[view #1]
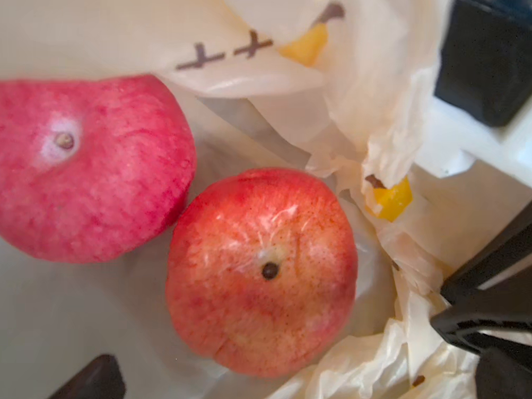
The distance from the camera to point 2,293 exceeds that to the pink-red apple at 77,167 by 5 centimeters.
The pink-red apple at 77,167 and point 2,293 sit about 9 centimeters from each other.
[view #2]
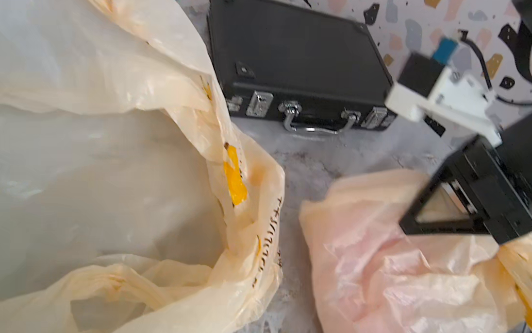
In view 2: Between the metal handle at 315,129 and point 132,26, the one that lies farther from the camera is the metal handle at 315,129.
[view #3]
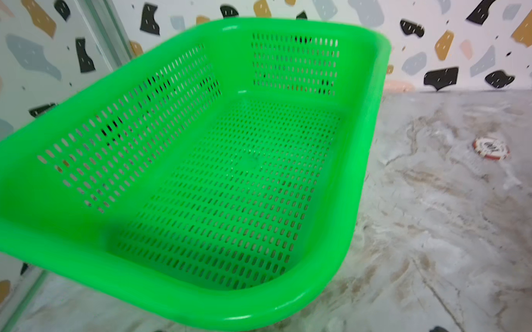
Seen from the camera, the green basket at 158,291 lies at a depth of 12 centimeters.
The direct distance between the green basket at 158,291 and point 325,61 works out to 34 centimeters.
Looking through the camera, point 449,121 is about 34 centimeters away.
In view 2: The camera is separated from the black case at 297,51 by 50 centimeters.
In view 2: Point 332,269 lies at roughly 30 centimeters from the camera.
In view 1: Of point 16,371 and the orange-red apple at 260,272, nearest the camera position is the orange-red apple at 260,272.
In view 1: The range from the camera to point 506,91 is 7 centimeters.
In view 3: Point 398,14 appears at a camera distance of 39 centimeters.
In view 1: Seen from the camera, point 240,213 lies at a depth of 12 centimeters.
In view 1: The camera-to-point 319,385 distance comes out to 15 centimeters.
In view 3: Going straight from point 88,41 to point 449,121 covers 54 centimeters.
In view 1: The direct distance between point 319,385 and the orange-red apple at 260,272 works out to 6 centimeters.
